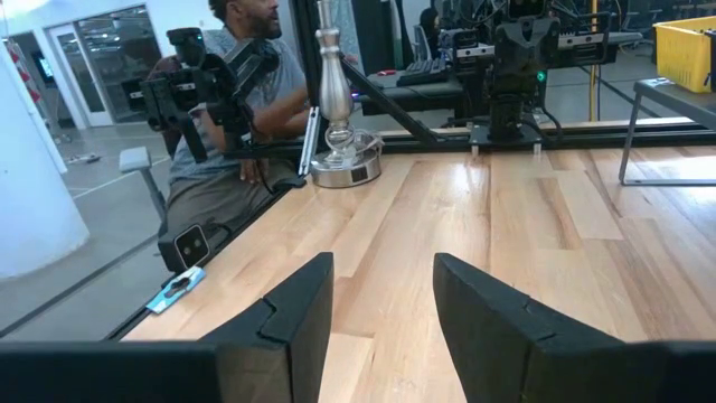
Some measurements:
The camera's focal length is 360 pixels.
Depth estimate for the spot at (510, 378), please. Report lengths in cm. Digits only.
6.7

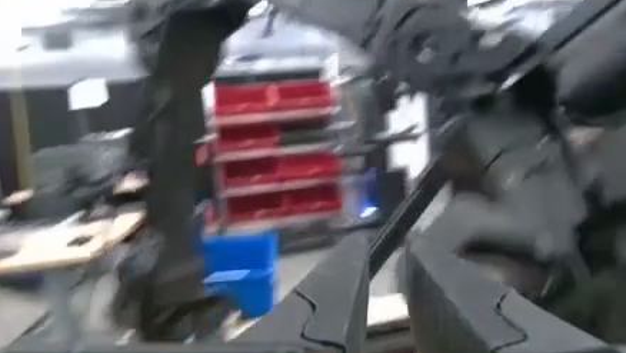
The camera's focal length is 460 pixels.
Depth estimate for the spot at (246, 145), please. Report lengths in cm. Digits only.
363.0

